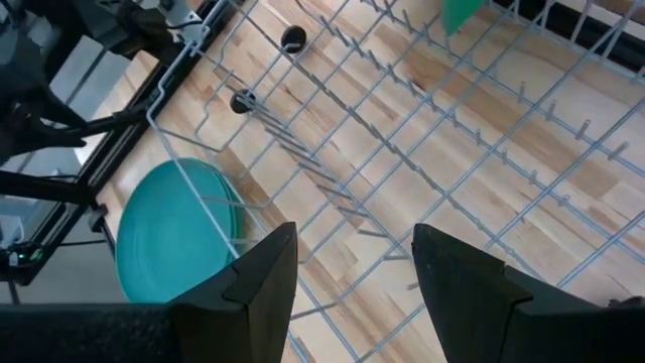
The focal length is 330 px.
In this image, the depth of the point at (589, 267) is roughly 32cm.
In this image, the depth of the point at (285, 33) is roughly 53cm.
In this image, the depth of the point at (129, 88) is roughly 71cm.
In this image, the depth of the point at (422, 275) is roughly 10cm.
In this image, the depth of the point at (119, 198) is roughly 67cm.
In this image, the depth of the point at (482, 314) is roughly 7cm.
